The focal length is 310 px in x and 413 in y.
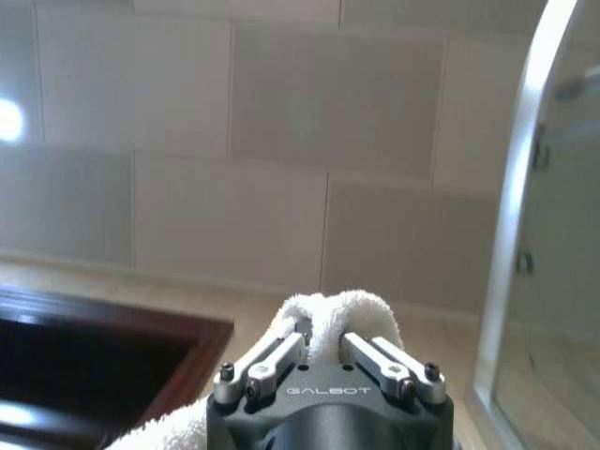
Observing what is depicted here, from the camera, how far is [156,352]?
0.68 metres

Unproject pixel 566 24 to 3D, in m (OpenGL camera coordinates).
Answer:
(0.413, 0.239, -0.475)

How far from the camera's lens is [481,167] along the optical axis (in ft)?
2.80

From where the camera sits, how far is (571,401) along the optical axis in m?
0.45

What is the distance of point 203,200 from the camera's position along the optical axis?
3.075ft

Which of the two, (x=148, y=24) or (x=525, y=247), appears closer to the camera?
(x=525, y=247)

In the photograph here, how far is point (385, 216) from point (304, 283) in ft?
0.94

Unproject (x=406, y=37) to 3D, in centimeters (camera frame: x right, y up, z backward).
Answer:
(28.7, 39.4, -83.4)

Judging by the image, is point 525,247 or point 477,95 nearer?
point 525,247

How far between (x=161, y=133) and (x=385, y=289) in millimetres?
762

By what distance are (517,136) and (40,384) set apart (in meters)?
1.05

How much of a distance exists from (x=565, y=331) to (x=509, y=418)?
13.9 centimetres

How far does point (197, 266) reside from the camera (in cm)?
96.4

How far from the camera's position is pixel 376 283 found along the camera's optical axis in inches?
36.12

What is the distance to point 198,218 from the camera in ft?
3.10

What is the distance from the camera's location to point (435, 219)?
88.2 centimetres
